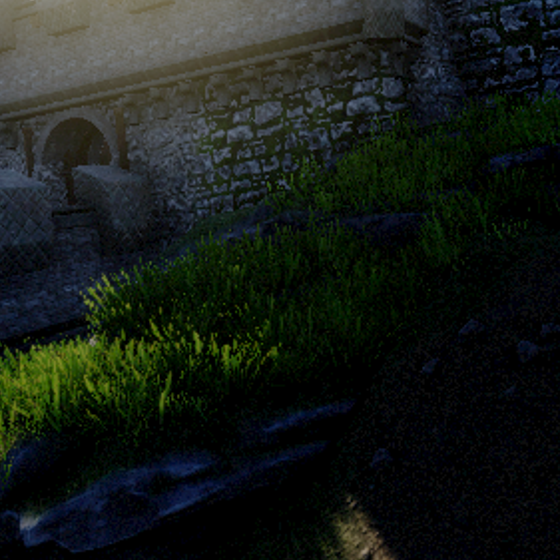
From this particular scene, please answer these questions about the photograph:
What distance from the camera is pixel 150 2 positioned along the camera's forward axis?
634 inches

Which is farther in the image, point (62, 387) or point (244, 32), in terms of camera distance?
point (244, 32)

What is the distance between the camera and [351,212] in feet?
37.0

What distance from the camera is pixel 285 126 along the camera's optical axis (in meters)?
15.5

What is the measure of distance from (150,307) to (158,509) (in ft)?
9.94

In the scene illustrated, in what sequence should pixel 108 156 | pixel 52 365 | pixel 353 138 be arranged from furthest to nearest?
pixel 108 156 → pixel 353 138 → pixel 52 365

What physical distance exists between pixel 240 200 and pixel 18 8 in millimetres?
9275

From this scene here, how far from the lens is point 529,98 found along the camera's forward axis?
14664mm

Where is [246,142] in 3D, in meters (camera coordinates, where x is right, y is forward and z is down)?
(-0.79, 16.19, -3.58)

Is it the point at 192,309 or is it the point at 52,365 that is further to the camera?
the point at 192,309

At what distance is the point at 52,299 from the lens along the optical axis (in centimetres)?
1569

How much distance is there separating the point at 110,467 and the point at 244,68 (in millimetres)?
10969

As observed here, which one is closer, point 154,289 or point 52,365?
point 52,365

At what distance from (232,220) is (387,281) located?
490cm

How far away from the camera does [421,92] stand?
1491cm

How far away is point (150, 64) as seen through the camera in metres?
16.8

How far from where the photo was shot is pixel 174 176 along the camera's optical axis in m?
17.7

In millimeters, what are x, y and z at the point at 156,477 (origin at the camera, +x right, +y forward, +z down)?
(-1126, 7051, 1842)

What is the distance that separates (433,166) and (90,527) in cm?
730

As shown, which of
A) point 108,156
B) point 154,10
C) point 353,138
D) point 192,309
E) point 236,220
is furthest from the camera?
point 108,156

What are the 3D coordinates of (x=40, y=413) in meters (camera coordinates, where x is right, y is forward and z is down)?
(-2.38, 7.53, 1.27)

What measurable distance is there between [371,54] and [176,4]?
5.48m

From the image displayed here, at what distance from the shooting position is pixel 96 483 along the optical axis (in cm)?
694
